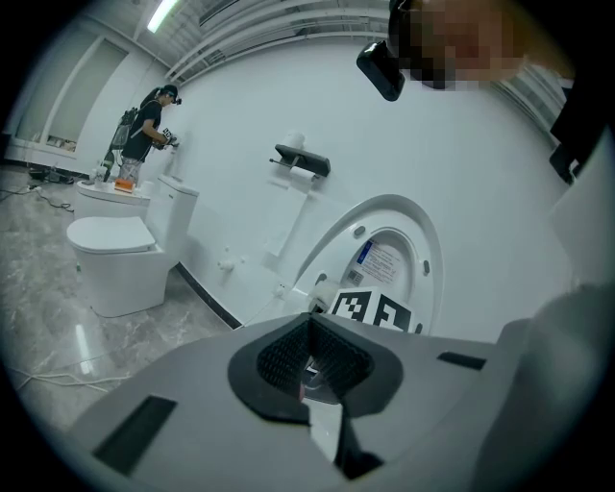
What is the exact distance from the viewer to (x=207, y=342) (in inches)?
2.36

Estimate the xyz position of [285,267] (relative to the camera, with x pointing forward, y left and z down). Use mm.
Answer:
(688, 106, 110)

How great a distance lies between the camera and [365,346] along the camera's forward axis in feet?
0.201

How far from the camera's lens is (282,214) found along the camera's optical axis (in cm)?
64.8

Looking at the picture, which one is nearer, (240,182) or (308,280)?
(308,280)

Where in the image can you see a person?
(148, 119)

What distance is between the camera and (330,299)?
0.275 metres

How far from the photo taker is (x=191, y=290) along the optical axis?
2.905 ft

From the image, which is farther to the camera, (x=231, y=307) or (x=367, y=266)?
(x=231, y=307)

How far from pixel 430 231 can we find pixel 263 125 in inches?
42.18

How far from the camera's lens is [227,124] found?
2.882 ft

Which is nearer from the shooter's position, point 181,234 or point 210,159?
point 181,234

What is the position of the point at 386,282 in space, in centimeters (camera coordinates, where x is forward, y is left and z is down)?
(40.3, -24.1, 11.6)

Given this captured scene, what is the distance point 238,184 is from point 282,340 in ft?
3.043

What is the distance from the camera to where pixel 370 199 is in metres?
0.414

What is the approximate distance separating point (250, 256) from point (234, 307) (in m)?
0.343

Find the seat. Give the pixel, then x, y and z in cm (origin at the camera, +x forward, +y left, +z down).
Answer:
(331,240), at (39.0, -6.3, -1.2)

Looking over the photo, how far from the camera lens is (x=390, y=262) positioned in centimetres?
41.3

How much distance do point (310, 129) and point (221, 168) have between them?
65.0 cm
